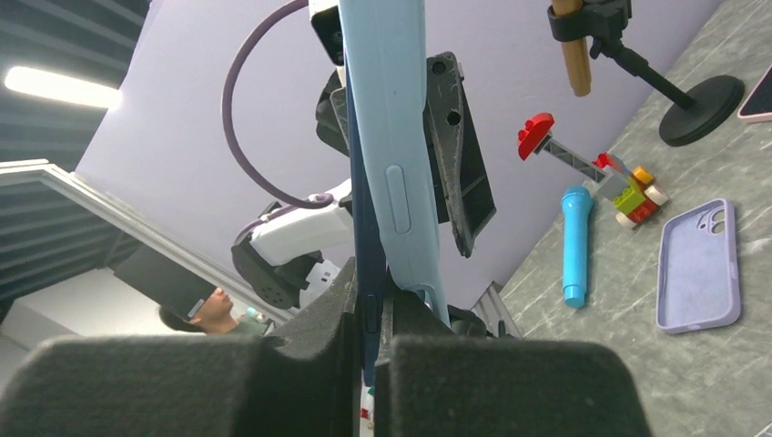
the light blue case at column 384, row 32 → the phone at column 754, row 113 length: 569 mm
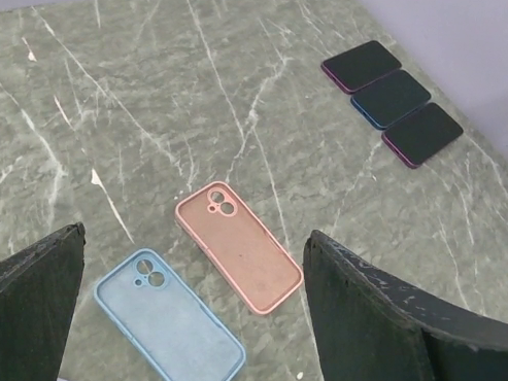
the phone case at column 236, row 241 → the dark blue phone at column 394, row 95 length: 388 mm
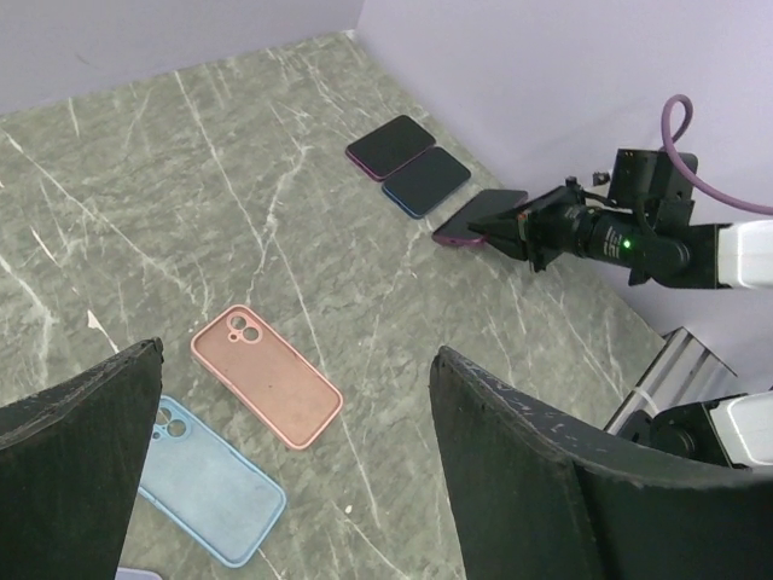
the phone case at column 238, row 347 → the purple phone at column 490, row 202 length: 401 mm
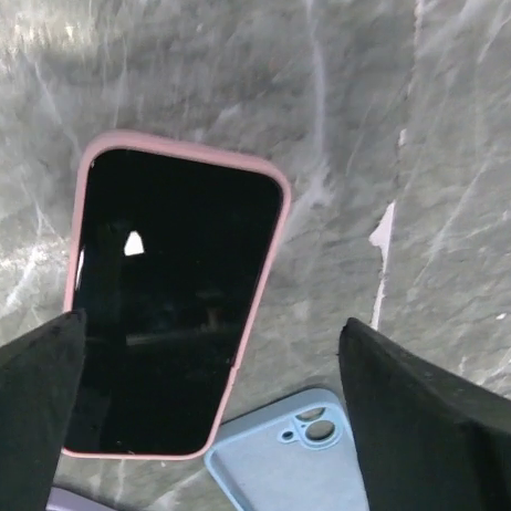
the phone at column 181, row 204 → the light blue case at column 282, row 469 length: 172 mm
